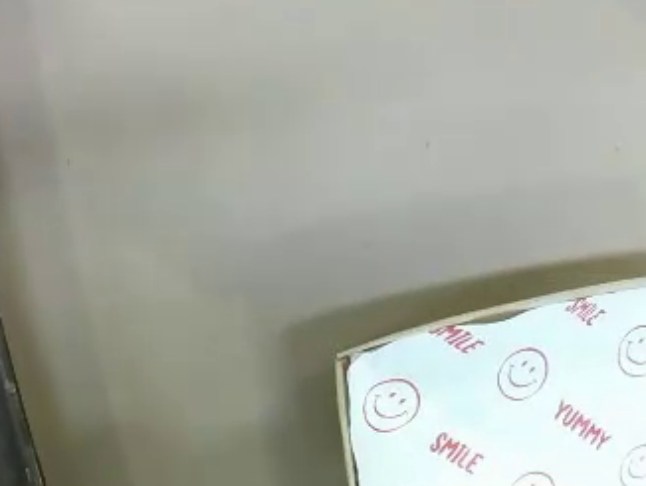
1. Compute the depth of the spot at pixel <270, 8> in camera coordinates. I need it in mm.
It's 200 mm away.
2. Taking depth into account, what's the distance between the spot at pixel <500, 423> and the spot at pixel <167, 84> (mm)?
About 146 mm apart.
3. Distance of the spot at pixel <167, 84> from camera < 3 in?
no
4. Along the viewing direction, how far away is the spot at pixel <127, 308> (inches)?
Close to 8.0 in.
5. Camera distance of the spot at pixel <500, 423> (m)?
0.222 m.
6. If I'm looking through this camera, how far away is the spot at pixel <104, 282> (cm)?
20.0 cm from the camera.
